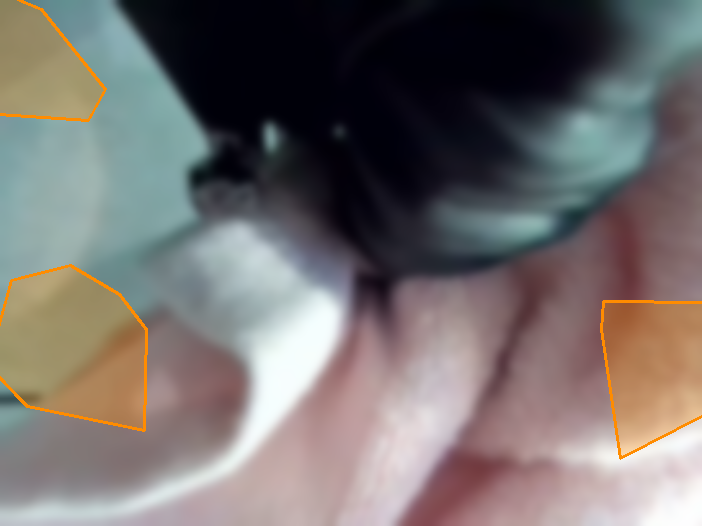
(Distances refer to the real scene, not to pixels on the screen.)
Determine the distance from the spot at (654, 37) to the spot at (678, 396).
7.2 cm
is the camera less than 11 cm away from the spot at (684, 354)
yes
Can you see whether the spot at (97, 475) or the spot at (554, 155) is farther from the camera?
the spot at (97, 475)
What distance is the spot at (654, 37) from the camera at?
4.1 cm
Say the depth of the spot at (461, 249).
7.5 cm
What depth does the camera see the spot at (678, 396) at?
7.3 cm
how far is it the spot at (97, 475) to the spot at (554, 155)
14.7 cm
